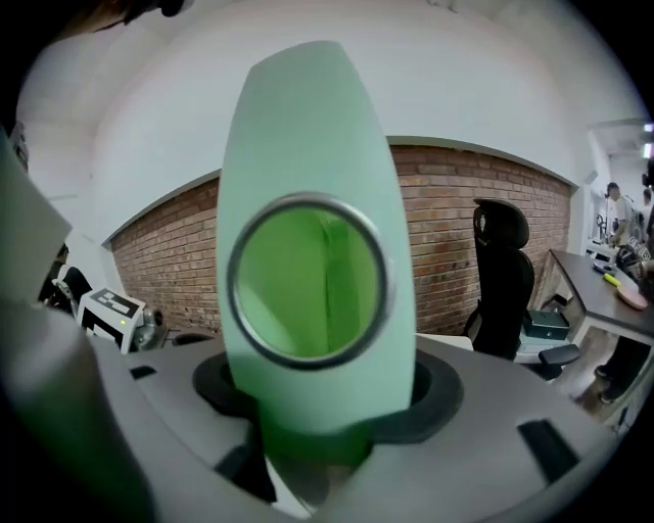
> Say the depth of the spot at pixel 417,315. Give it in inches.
Looks like 32.8 inches.
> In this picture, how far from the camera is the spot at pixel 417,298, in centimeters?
It's about 80.3 centimeters away.
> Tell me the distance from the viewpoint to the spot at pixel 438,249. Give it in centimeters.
Roughly 72.4 centimeters from the viewpoint.
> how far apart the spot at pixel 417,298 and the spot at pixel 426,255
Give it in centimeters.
Around 25.8 centimeters.
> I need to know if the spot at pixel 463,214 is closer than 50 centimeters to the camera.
Nope
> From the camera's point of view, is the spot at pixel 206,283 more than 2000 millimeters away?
Nope
